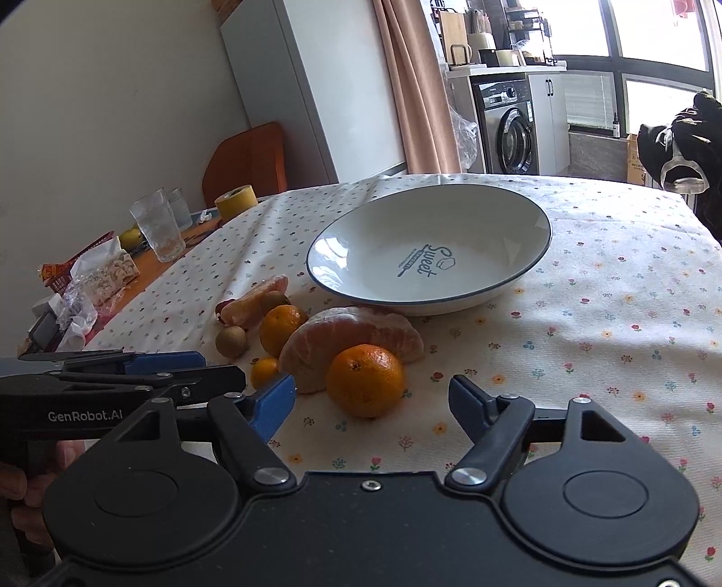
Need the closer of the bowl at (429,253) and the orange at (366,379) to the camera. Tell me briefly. That's the orange.
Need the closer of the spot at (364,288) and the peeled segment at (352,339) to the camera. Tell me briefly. That's the peeled segment at (352,339).
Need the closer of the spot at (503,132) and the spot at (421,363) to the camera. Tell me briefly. That's the spot at (421,363).
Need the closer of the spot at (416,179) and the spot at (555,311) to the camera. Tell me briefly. That's the spot at (555,311).
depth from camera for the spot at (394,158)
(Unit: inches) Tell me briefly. 46.0 in, roughly.
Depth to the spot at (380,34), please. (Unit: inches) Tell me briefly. That's 37.1 in.
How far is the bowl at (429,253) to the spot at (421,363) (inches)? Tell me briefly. The distance is about 4.9 in.
